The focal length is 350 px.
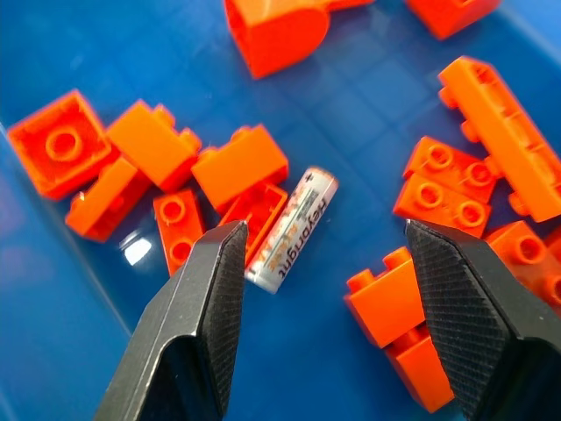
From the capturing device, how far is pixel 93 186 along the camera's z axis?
135mm

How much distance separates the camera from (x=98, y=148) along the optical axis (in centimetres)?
13.1

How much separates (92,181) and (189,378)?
10.1 centimetres

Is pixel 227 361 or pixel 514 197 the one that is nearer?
pixel 227 361

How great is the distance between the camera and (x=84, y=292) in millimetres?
126

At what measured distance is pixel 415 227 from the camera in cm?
9.9

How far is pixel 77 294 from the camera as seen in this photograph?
125mm

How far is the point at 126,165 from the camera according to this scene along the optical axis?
0.13 meters

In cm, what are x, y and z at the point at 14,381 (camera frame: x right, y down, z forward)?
(-8.6, 5.6, 11.2)

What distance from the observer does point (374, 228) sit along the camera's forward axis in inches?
5.44

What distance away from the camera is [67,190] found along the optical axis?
0.13 metres

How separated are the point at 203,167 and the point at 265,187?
0.95 inches

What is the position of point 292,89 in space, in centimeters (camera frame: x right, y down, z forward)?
(0.7, -5.4, 15.4)

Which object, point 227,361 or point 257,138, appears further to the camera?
point 257,138

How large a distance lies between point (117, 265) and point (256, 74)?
99 millimetres

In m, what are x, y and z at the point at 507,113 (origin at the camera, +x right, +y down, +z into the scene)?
(0.090, -0.037, 0.133)

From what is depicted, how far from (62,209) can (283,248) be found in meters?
0.09

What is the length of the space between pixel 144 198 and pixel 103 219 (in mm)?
18

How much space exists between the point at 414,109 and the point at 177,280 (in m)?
0.13

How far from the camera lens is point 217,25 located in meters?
0.16
